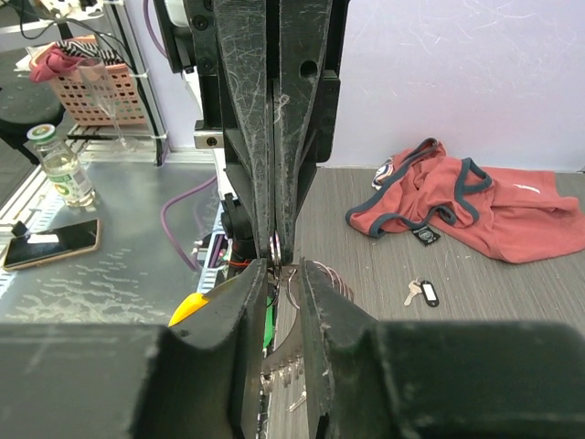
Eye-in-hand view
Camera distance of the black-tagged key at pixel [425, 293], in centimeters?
58.5 centimeters
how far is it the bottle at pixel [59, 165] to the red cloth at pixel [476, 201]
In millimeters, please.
809 millimeters
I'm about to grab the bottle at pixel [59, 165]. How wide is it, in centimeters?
6.5 centimeters
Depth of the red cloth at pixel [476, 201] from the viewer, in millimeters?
696 millimeters
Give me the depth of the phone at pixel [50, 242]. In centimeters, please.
67.1 centimeters
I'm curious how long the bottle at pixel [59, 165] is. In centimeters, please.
17.3 centimeters
